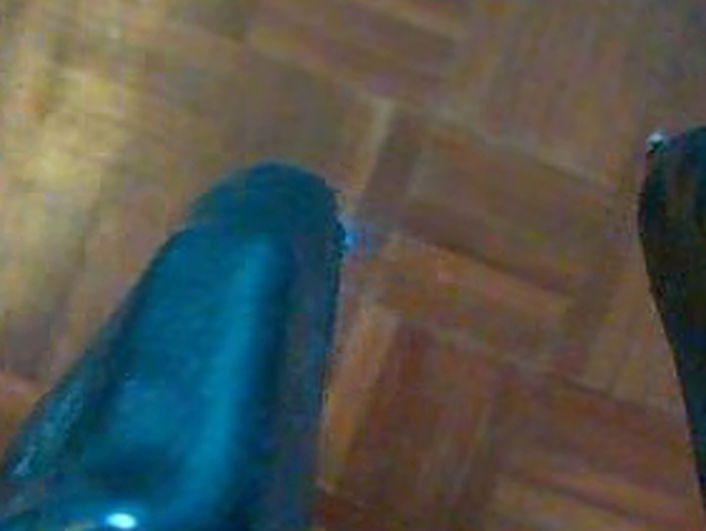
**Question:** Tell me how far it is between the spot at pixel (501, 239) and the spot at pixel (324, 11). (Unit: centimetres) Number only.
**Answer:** 18.6

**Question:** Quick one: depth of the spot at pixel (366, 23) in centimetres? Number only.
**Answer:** 65.1

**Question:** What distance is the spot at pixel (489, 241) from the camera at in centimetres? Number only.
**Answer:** 66.7

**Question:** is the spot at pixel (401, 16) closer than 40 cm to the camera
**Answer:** No.

